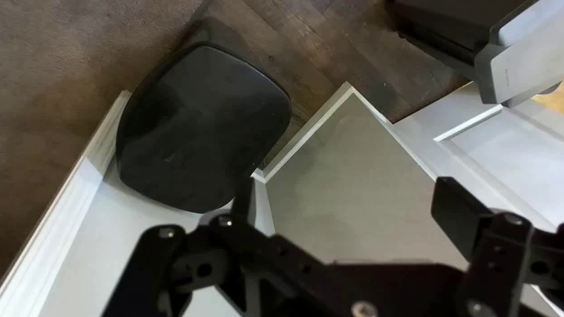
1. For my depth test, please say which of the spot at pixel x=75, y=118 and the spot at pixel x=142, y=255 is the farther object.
the spot at pixel x=75, y=118
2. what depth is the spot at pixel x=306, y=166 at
49.4 inches
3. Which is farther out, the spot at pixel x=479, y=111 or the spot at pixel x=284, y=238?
the spot at pixel x=479, y=111
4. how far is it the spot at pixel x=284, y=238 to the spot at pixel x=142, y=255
1.6 inches
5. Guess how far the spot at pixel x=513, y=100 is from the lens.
30.3 inches
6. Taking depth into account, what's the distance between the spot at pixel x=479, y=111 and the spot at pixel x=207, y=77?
42.9 inches
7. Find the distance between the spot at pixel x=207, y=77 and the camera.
25.5 inches
